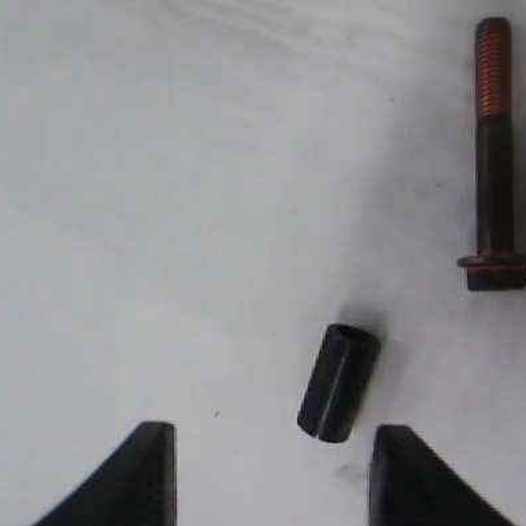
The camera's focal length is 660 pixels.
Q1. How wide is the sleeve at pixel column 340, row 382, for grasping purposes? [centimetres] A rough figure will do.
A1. Looks like 2 centimetres.

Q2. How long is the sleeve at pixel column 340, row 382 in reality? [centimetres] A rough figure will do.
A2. 4 centimetres, roughly.

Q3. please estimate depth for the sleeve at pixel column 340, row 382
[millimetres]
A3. I'd say 201 millimetres.

